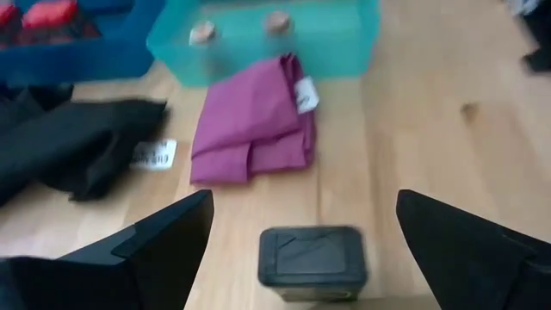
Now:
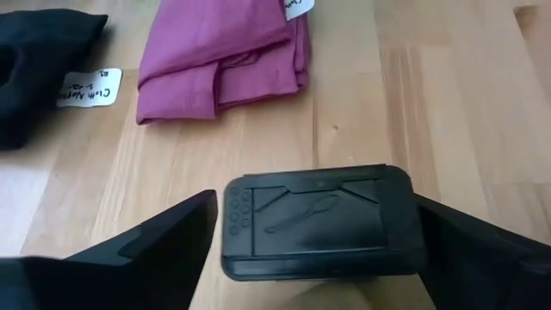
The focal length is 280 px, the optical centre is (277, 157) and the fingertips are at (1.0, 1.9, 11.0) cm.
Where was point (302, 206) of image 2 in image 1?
[303, 247]
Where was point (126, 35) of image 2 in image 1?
[179, 115]
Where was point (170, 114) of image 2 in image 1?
[215, 179]
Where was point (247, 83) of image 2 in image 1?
[270, 158]
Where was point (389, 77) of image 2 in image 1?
[372, 156]
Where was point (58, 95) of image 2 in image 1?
[131, 159]
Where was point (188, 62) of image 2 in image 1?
[229, 142]
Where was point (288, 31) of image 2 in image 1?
[299, 123]
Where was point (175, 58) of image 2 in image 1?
[220, 139]
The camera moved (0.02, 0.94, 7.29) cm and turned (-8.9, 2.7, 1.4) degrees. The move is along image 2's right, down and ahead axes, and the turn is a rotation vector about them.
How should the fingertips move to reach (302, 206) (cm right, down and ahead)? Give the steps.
Same point in image 1: (303, 247)
Lens distortion: small
With the camera's turn undone = (303, 247) rotated by (8.9, -2.7, -1.4) degrees = (291, 200)
Parallax in x = 291 - 302 = -11 px
Pixels from centre = 291 - 277 = 14 px
Depth = (focal length × move right - pixels from centre × move ahead) / parallax = (280 × 0.02 - 14 × 7.29) / (-11) = (5.6 - 102.06) / (-11) = -96.46 / (-11) = 8.8 cm
Right of the camera = (x - centre x) × depth / focal length = (302 - 277) × 8.8 / 280 = 0.8 cm
Down from the camera = (y - centre y) × depth / focal length = (206 - 157) × 8.8 / 280 = 1.5 cm
From the fingertips = (right, down, depth) - fingertips = (0.8, 1.5, 8.8) - (1.0, 1.9, 11.0) = (-0.2, -0.4, -2.2) cm
Between the fingers? maybe
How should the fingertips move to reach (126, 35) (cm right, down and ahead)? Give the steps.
Same point in image 1: (179, 115)
Lens distortion: small
With the camera's turn undone = (179, 115) rotated by (8.9, -2.7, -1.4) degrees = (158, 71)
Parallax in y = 71 - 35 = 36 px
Pixels from centre = 71 - 157 = -86 px
Depth = (focal length × move down - pixels from centre × move ahead) / parallax = (280 × 0.94 - (-86) × 7.29) / 36 = (263.2 - (-626.94)) / 36 = 890.14 / 36 = 24.7 cm
Right of the camera ≈ -13.5 cm
Down from the camera ≈ -10.9 cm
From the fingertips = (right, down, depth) - fingertips = (-13.5, -10.9, 24.7) - (1.0, 1.9, 11.0) = (-14.5, -12.8, 13.7) cm
Between the fingers? no
